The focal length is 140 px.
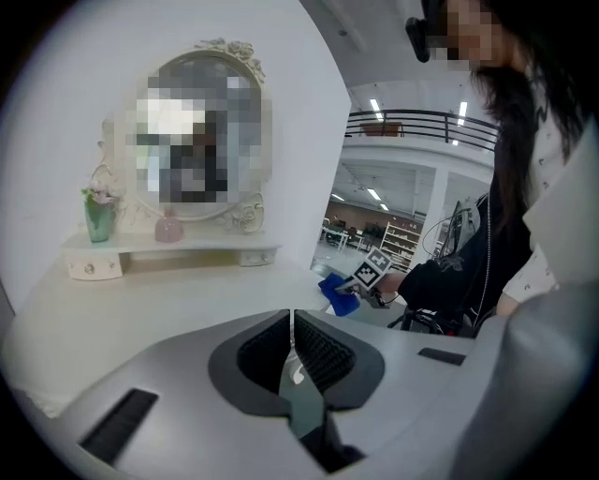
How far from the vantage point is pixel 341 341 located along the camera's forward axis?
6.1 centimetres

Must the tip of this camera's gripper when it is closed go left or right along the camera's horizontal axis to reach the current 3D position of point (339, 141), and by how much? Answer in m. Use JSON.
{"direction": "right", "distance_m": 0.307}

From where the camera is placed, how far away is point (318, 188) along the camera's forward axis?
2.998ft

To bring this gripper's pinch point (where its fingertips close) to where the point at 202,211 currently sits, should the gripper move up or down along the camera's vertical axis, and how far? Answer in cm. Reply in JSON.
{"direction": "up", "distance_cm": 15.1}

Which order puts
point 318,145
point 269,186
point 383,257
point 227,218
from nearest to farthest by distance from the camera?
point 383,257 → point 227,218 → point 269,186 → point 318,145

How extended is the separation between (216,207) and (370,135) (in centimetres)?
356.1

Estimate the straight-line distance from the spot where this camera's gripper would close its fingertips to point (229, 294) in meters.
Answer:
0.329

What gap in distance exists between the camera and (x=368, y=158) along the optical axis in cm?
246.8

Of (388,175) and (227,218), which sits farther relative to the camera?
(388,175)

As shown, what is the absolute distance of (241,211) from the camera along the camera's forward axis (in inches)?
21.83

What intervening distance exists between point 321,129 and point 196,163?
727 millimetres

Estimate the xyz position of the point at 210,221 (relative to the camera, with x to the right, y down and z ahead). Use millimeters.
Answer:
(-323, -66, 476)

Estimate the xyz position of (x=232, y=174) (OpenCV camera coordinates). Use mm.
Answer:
(-259, -259, 511)

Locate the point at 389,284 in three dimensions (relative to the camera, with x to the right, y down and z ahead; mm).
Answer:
(243, 119, 324)

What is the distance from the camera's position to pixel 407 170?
2.302 m

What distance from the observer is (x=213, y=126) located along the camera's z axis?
0.384m

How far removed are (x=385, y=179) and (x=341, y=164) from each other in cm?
127.3

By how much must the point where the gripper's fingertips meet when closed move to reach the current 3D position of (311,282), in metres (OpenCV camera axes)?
(0.049, 0.123, 0.449)

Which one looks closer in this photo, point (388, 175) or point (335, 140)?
point (335, 140)

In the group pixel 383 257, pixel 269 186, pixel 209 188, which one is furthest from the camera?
pixel 269 186

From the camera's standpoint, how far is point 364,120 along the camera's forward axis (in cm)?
250.5

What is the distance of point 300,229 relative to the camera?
2.981 feet

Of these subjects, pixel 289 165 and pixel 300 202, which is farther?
pixel 300 202

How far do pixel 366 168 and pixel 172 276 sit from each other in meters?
4.047

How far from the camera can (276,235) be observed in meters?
0.755

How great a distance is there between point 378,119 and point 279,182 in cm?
336.2

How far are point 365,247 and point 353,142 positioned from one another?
3364mm
